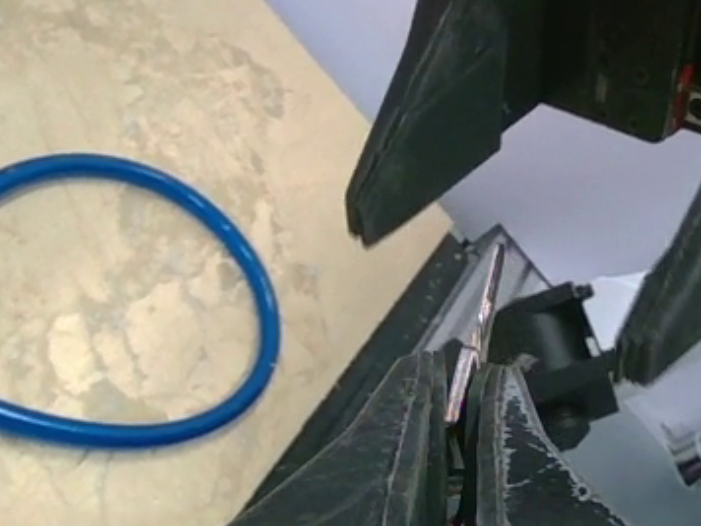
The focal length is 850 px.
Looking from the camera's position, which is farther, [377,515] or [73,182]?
[73,182]

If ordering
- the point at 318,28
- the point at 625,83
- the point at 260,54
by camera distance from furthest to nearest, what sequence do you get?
1. the point at 318,28
2. the point at 260,54
3. the point at 625,83

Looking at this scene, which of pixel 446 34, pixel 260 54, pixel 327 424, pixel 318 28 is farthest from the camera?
pixel 318 28

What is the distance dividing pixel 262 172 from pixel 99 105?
4.77 inches

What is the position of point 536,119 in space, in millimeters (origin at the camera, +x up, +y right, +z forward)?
(130, 168, 748)

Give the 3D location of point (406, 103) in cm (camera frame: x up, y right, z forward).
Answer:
(3.3, 1.2, 17.6)

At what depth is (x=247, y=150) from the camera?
628 mm

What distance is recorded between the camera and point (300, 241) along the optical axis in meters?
0.61

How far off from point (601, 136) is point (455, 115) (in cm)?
58.2

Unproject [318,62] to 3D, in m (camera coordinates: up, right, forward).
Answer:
(0.188, -0.028, 0.806)

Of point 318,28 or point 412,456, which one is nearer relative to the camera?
point 412,456

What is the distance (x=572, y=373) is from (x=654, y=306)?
0.33m

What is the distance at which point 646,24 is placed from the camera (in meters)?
0.19

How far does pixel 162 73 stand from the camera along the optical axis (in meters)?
0.61

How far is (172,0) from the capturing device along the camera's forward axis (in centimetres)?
66.6

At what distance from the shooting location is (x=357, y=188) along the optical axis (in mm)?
177

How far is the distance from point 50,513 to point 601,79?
12.16 inches

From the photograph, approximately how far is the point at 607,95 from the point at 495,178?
589 mm

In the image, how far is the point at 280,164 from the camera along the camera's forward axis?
645 millimetres

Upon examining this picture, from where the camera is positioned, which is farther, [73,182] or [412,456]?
[73,182]

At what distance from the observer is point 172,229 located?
535 mm

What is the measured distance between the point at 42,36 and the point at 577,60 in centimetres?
42.9

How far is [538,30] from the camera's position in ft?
0.67
